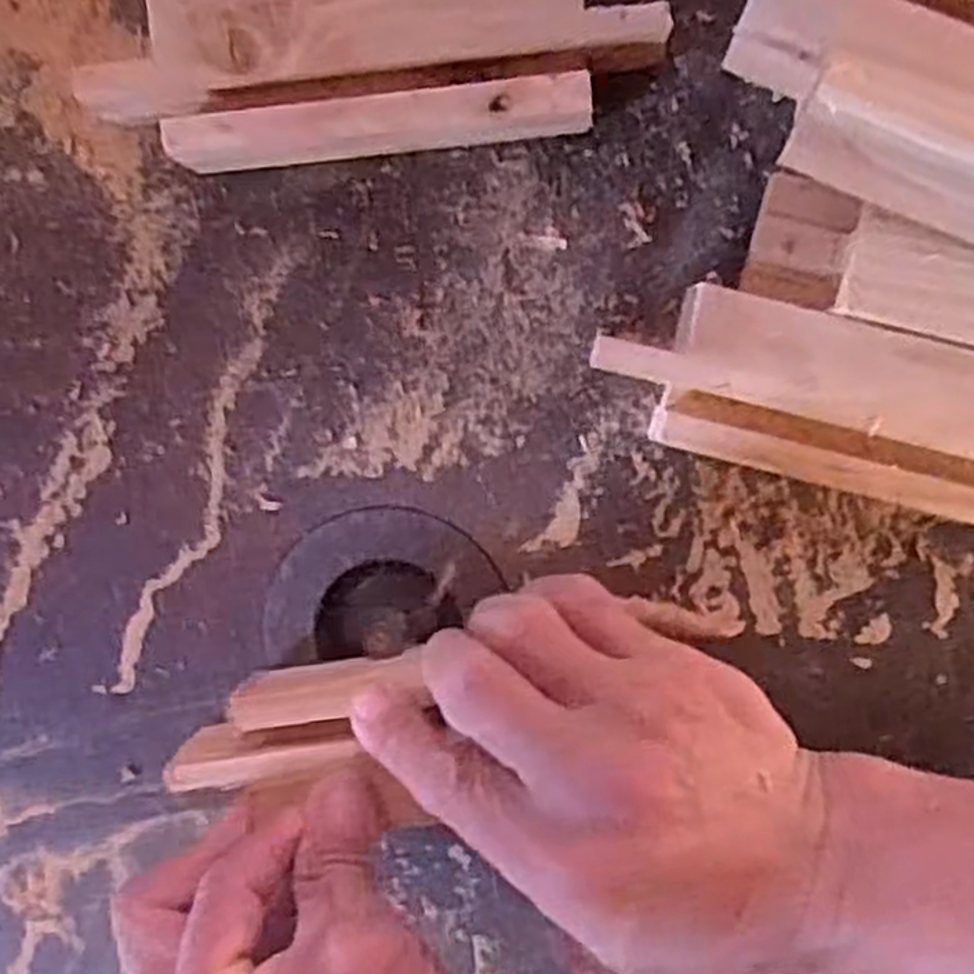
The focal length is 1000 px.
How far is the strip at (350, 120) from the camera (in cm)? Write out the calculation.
Edge pixels: (164, 150), (592, 101)
True size ≈ 12.9 cm
Size in the image = sqrt((592 - 164)^2 + (150 - 101)^2) = 431 px
Depth = focal length * true size / size in the image = 1000 * 12.9 / 431 = 29.9 cm
